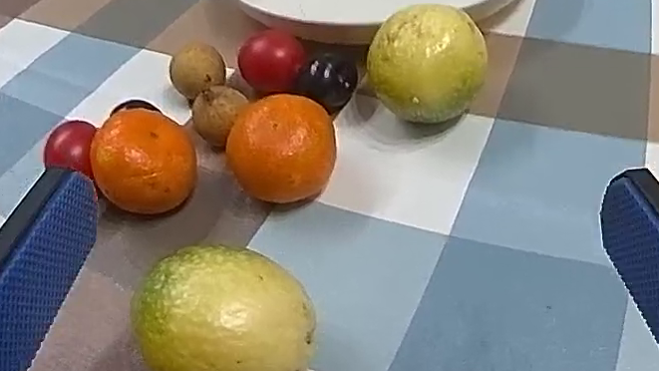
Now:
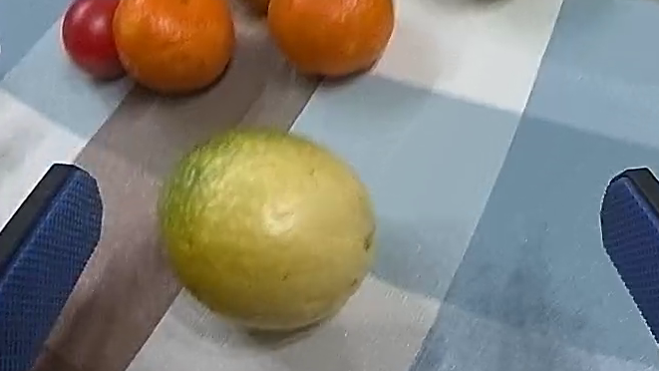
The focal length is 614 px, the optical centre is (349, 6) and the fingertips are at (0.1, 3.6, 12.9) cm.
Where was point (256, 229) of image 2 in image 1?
[215, 322]
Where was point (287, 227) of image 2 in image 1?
[241, 321]
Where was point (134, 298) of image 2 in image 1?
out of view
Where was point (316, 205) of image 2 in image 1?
[266, 305]
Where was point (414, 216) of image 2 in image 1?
[351, 323]
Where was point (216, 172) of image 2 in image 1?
[182, 276]
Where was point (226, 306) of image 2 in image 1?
out of view
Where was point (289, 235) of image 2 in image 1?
[243, 328]
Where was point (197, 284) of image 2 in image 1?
[165, 369]
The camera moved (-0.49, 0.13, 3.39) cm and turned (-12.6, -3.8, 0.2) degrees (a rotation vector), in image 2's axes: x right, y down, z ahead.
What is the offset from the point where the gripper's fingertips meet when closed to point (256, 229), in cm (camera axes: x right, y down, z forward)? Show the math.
Same point in image 1: (215, 322)
Lens distortion: too large to triangulate
Depth ~ 12.9 cm
Right of the camera ~ -2.1 cm
Down from the camera ~ 5.0 cm
Offset = (right, down, depth) - fingertips = (-2.1, 5.0, 12.9) - (0.1, 3.6, 12.9) = (-2.2, 1.4, 0.0) cm
Would the fingertips close on that exact spot? maybe
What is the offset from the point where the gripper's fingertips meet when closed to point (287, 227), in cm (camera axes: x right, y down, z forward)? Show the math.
Same point in image 1: (241, 321)
Lens distortion: too large to triangulate
Depth ~ 13.0 cm
Right of the camera ~ -1.4 cm
Down from the camera ~ 4.9 cm
Offset = (right, down, depth) - fingertips = (-1.4, 4.9, 13.0) - (0.1, 3.6, 12.9) = (-1.5, 1.3, 0.1) cm
Would the fingertips close on that exact spot? maybe
